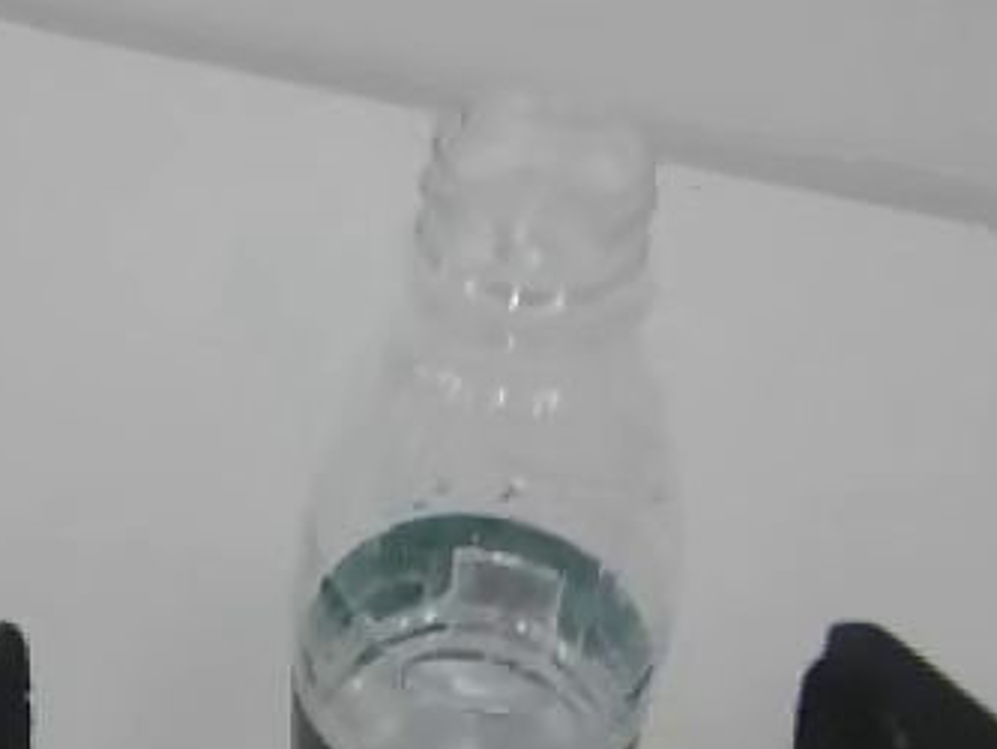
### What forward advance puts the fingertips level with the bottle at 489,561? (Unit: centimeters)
8.9 centimeters

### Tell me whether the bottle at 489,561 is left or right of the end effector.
Right

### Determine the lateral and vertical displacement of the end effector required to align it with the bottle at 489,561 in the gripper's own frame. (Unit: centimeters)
Right: 1.4 centimeters and down: 4.4 centimeters

